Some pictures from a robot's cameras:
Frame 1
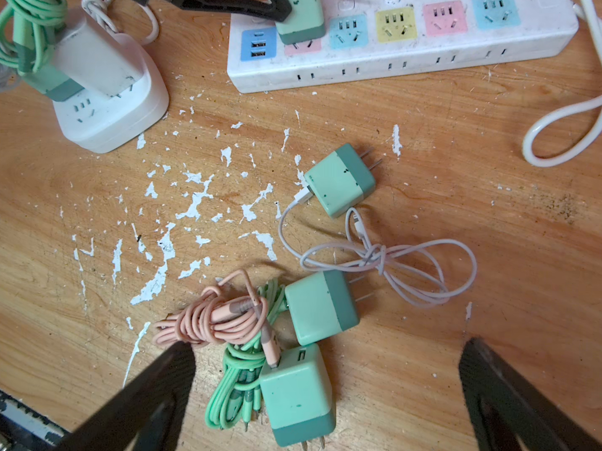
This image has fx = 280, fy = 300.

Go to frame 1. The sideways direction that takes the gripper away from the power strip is left.
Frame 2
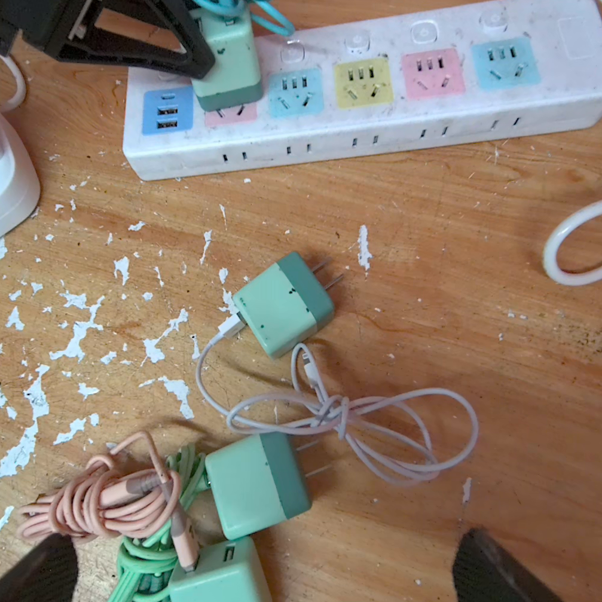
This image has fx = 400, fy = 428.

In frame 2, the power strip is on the right.
